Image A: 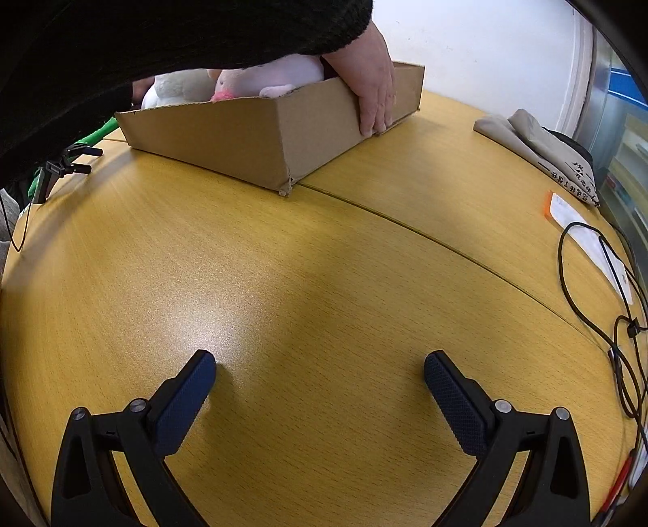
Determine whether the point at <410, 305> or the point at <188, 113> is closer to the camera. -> point at <410, 305>
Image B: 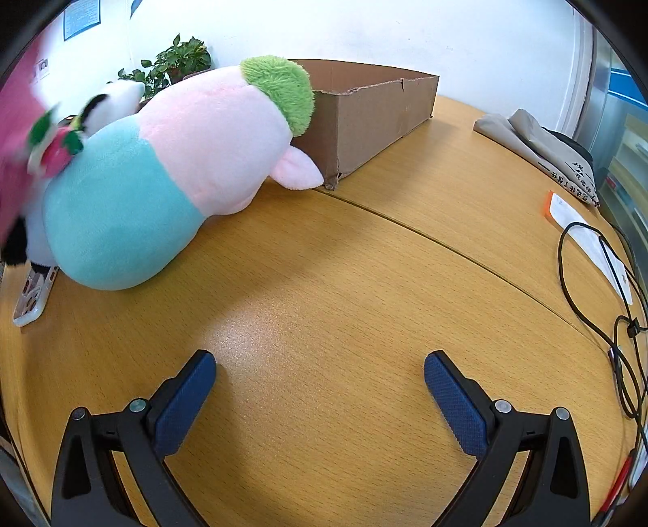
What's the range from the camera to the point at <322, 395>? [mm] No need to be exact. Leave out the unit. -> 114
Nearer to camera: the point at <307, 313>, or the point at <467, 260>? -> point at <307, 313>
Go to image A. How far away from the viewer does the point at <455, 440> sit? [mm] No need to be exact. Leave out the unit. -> 95
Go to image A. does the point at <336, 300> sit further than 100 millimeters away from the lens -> Yes
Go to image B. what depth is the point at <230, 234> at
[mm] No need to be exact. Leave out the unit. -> 177
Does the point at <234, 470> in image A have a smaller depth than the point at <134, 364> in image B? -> Yes
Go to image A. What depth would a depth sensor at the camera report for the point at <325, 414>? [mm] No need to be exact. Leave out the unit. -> 108
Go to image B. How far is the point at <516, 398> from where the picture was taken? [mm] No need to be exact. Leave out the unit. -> 102
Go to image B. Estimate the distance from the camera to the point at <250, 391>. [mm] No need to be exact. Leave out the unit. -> 114
